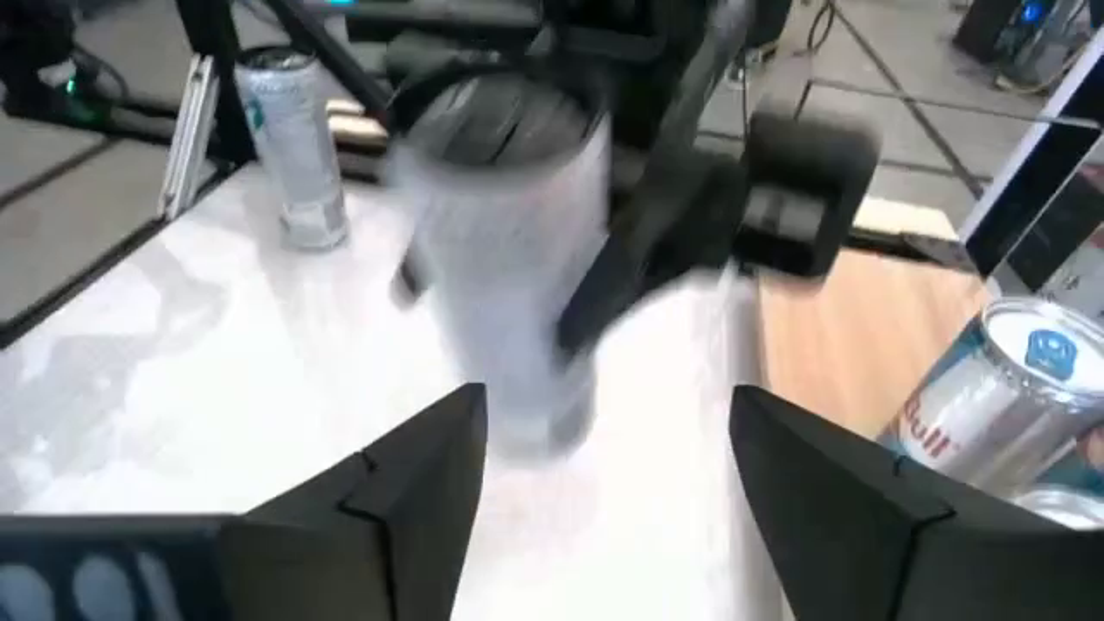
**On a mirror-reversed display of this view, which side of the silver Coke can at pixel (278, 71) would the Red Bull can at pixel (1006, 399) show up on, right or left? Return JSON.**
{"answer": "left"}

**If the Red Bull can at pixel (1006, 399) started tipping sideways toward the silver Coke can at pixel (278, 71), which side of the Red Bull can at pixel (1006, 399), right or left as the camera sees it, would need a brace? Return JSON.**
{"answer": "left"}

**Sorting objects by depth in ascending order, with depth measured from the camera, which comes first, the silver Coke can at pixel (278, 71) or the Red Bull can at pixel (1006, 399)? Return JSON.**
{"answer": "the Red Bull can"}

